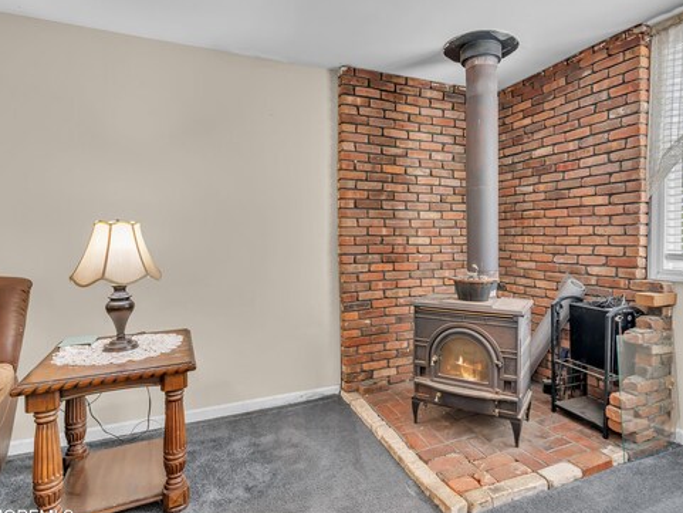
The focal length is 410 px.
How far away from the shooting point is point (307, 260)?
299 cm

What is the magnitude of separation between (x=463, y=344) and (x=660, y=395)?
43.9 inches

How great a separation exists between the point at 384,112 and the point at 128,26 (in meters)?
1.66

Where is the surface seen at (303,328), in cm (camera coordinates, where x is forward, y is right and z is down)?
(300, -26, 52)

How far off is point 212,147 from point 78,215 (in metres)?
0.85

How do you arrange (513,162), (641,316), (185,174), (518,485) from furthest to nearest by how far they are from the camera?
(513,162) → (185,174) → (641,316) → (518,485)

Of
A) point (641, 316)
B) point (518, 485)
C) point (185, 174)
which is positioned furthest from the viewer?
point (185, 174)

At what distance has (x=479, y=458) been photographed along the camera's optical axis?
209 cm

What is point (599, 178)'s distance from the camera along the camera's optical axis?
243cm

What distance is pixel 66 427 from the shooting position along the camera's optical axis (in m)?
2.21

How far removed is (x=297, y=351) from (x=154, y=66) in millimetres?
2068

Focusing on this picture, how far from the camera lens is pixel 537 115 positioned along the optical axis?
2928 millimetres

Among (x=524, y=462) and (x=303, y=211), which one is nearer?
(x=524, y=462)

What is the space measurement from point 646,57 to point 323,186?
217 centimetres

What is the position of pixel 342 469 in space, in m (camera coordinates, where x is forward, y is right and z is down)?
(2.14, 0.02, 1.09)

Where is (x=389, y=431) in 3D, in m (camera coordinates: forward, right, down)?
(2.43, 0.30, 1.03)

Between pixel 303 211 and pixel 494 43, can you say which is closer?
pixel 494 43

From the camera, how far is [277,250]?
2.91m

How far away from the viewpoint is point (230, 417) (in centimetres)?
280

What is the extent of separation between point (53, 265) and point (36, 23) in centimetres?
134

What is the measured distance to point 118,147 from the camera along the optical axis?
257cm

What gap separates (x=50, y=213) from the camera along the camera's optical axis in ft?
8.18

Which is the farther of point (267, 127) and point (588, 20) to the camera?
point (267, 127)
